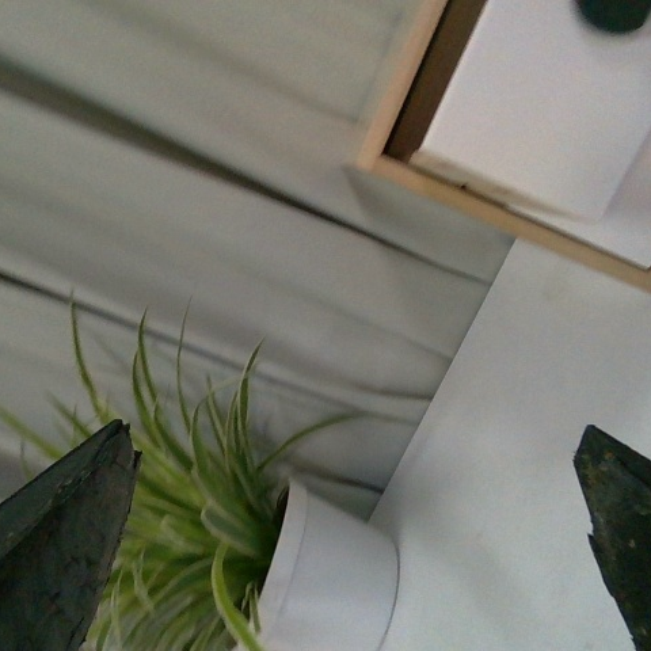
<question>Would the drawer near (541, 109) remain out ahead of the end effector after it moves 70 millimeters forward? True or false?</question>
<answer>true</answer>
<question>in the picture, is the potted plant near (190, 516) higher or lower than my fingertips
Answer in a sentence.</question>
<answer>In the picture, the potted plant near (190, 516) appears lower than the fingertips.</answer>
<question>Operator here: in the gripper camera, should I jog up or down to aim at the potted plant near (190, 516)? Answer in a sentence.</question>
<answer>In the camera picture, the vertical way to aim at the potted plant near (190, 516) is down.</answer>
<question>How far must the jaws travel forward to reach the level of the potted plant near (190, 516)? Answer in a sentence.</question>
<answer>Only counting the approach direction, the potted plant near (190, 516) is forward of the fingertip plane by 265 millimeters.</answer>
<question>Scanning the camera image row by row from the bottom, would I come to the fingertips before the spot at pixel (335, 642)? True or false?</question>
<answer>False.</answer>
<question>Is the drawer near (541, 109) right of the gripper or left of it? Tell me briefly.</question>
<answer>Measured against the claw, the drawer near (541, 109) lies right.</answer>
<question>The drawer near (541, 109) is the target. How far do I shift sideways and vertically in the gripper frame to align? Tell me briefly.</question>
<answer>Shift 82 millimeters right and 38 millimeters up.</answer>
